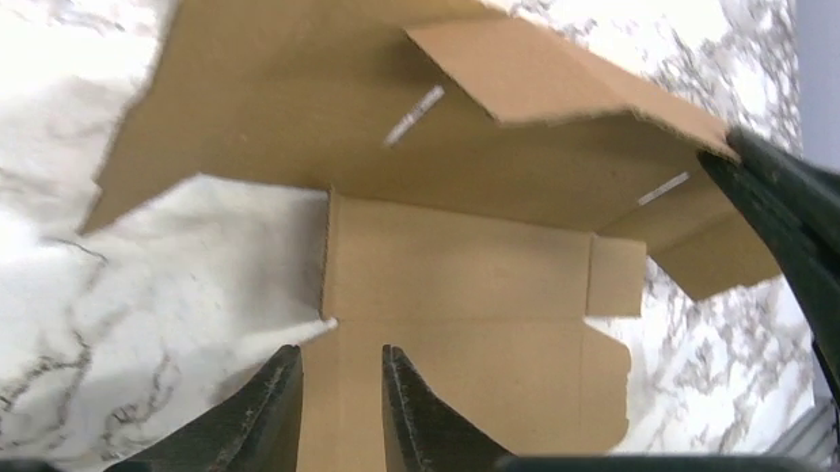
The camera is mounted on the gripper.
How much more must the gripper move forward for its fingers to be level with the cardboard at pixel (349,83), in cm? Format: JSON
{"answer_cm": 6.8}
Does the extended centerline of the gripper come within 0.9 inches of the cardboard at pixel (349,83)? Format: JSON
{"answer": false}
